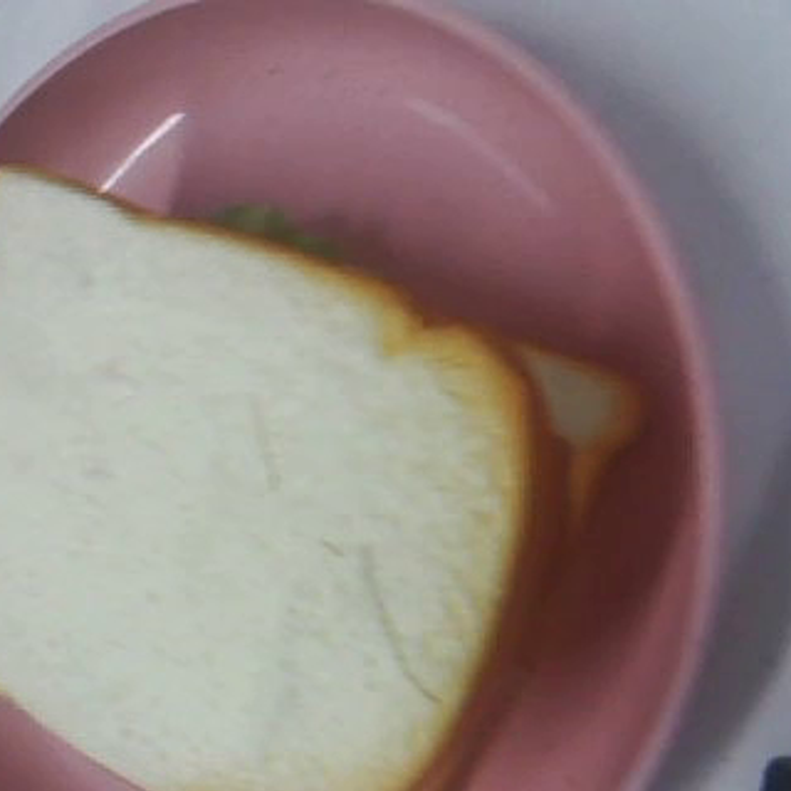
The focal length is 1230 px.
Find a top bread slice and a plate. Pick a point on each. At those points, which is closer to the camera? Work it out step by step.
Top bread slice: pixel (226, 512), depth ≈ 22.5 cm
Plate: pixel (396, 124), depth ≈ 25.0 cm
Depths: 22.5 < 25.0
Closer: top bread slice
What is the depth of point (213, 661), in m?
0.230
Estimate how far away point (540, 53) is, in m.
0.244
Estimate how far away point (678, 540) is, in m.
0.221
